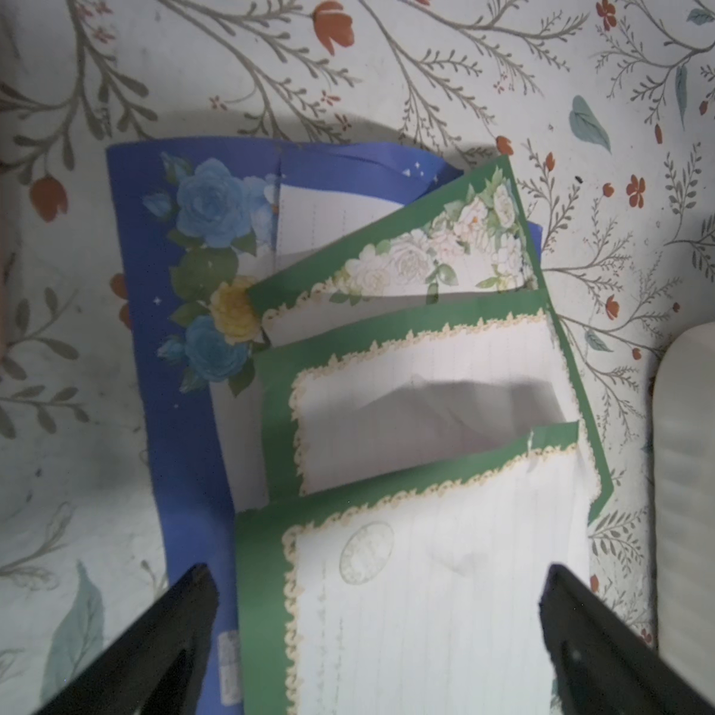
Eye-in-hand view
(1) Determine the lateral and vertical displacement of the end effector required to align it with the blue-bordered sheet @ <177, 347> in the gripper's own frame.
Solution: Left by 0.057 m; up by 0.039 m
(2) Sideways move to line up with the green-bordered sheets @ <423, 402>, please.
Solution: Right by 0.017 m
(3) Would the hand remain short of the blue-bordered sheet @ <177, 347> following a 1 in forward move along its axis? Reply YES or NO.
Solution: YES
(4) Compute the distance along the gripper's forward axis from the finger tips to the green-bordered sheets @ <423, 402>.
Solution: 0.057 m
